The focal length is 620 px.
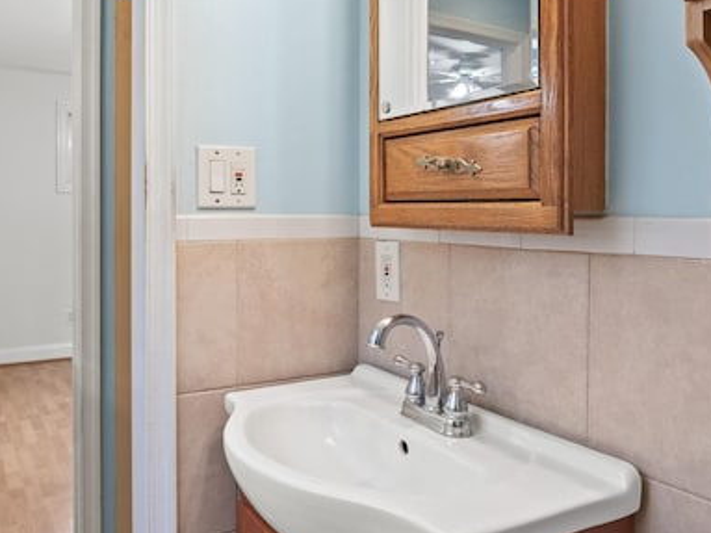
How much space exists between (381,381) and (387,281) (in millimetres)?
208

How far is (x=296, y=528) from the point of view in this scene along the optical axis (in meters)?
0.86

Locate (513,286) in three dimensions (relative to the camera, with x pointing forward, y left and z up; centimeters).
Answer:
(104, -26, -3)

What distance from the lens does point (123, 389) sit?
6.32ft

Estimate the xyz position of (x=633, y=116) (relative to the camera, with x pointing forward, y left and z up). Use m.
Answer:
(0.87, -0.38, 0.21)

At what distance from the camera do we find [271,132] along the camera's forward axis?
1.28 meters

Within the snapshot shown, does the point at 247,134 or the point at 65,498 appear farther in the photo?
the point at 65,498

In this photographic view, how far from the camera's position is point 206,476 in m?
1.25

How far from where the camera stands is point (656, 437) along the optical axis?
0.86 m

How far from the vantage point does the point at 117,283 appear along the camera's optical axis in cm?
191

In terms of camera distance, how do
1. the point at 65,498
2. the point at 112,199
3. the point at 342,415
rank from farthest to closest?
1. the point at 65,498
2. the point at 112,199
3. the point at 342,415

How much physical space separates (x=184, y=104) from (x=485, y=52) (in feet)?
1.88

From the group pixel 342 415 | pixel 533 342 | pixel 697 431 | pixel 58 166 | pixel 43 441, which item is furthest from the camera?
pixel 58 166

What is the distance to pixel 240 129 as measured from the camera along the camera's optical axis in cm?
124

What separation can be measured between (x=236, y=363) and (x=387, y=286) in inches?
13.8

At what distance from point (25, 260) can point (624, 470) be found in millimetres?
4802

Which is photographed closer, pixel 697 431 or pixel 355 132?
pixel 697 431

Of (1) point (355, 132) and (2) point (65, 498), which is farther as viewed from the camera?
(2) point (65, 498)

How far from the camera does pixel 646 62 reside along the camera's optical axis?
850mm

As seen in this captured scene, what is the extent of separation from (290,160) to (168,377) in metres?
0.51

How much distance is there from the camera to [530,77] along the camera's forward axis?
0.90 metres

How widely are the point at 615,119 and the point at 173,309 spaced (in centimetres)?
83

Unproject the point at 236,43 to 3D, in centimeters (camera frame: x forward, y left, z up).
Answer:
(123, 24, 45)
